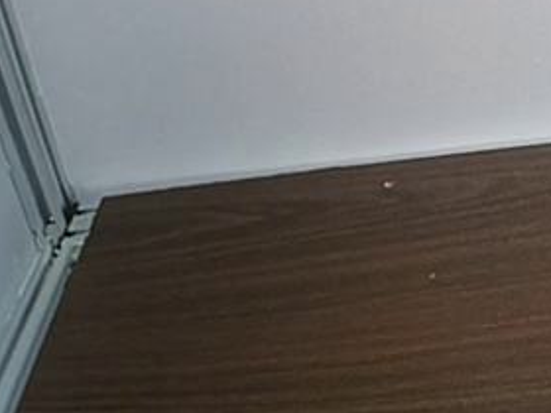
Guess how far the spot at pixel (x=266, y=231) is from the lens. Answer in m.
Approximately 0.405 m

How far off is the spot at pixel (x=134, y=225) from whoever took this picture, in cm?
Approximately 43.7 cm

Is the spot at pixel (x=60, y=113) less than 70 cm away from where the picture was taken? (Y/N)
Y

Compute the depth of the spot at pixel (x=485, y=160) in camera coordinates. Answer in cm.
Approximately 44.2 cm

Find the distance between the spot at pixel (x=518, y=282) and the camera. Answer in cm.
Approximately 32.9 cm

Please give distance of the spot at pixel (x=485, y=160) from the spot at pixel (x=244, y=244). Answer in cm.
Approximately 17.8 cm

